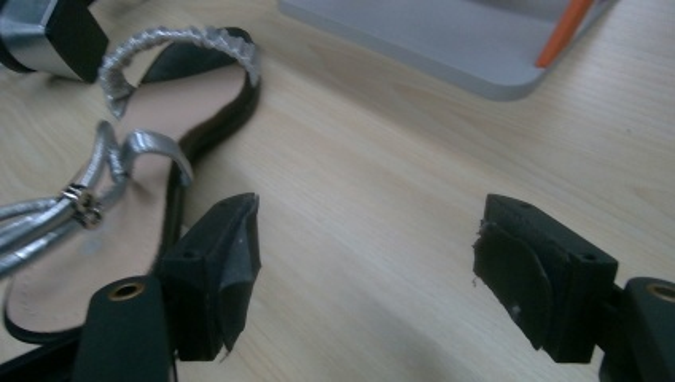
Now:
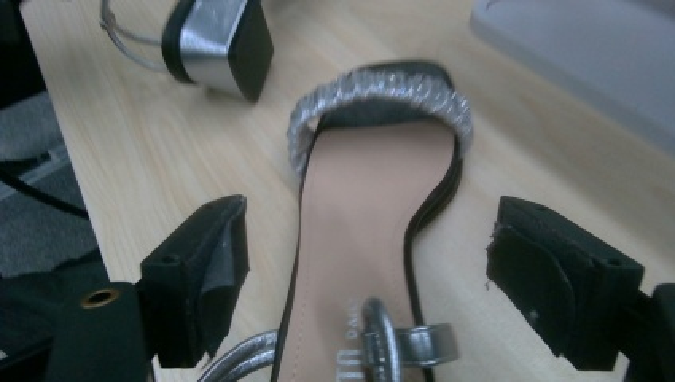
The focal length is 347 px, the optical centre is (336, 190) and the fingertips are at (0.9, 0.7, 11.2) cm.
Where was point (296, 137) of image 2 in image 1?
[108, 84]
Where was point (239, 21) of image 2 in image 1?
[55, 5]
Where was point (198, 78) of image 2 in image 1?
[31, 65]
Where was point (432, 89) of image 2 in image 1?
[209, 30]
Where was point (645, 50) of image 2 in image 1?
out of view
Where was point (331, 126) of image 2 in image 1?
[151, 81]
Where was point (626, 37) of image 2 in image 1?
out of view
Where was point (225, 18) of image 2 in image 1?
[40, 3]
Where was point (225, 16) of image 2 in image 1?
[41, 2]
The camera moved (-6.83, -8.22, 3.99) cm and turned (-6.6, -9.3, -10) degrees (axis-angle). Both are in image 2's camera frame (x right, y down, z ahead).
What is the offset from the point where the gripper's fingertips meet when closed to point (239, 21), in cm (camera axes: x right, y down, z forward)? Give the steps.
Match in image 1: (55, 5)
Lens distortion: small
Without the rotation = (55, 5) rotated by (6.6, 9.3, 10) degrees = (158, -68)
Shift in y = -68 − 21 = -89 px
Pixels from centre = -68 − 190 = -258 px
Depth = (focal length × move down − pixels from centre × move ahead) ÷ shift = (347 × (-8.22) − (-258) × 3.99) ÷ (-89) = (-2852.34 − (-1029.42)) ÷ (-89) = -1822.92 ÷ (-89) = 20.5 cm
Right of the camera = (x − centre x) × depth ÷ focal length = (239 − 336) × 20.5 ÷ 347 = -5.7 cm
Down from the camera = (y − centre y) × depth ÷ focal length = (21 − 190) × 20.5 ÷ 347 = -10.0 cm
Offset = (right, down, depth) − fingertips = (-5.7, -10.0, 20.5) − (0.9, 0.7, 11.2) = (-6.6, -10.7, 9.3) cm
Is that point where the fingertips would close? no
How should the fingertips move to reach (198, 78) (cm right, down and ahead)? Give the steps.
Match in image 1: (31, 65)
Lens distortion: small
Without the rotation = (31, 65) rotated by (6.6, 9.3, 10) degrees = (133, -9)
Shift in y = -9 − 78 = -87 px
Pixels from centre = -9 − 190 = -199 px
Depth = (focal length × move down − pixels from centre × move ahead) ÷ shift = (347 × (-8.22) − (-199) × 3.99) ÷ (-87) = (-2852.34 − (-794.01)) ÷ (-87) = -2058.33 ÷ (-87) = 23.7 cm
Right of the camera = (x − centre x) × depth ÷ focal length = (198 − 336) × 23.7 ÷ 347 = -9.4 cm
Down from the camera = (y − centre y) × depth ÷ focal length = (78 − 190) × 23.7 ÷ 347 = -7.6 cm
Offset = (right, down, depth) − fingertips = (-9.4, -7.6, 23.7) − (0.9, 0.7, 11.2) = (-10.3, -8.3, 12.5) cm
Is that point where the fingertips would close? no
